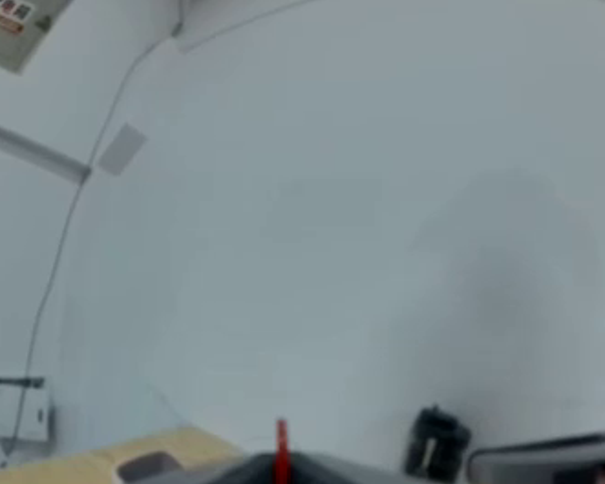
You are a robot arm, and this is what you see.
Input: I'd like the distance from the camera to the spot at (21, 399). Roughly is fine. Tell me briefly.
Output: That's 0.52 metres.
Input: Camera-to-spot at (328, 77) range? Roughly is fine. Tell me briefly.
Output: Its depth is about 0.71 metres.
Input: So how far away from us is the spot at (342, 448) in this picture? Roughly is fine. Tell me briefly.
Output: Its depth is about 0.40 metres.
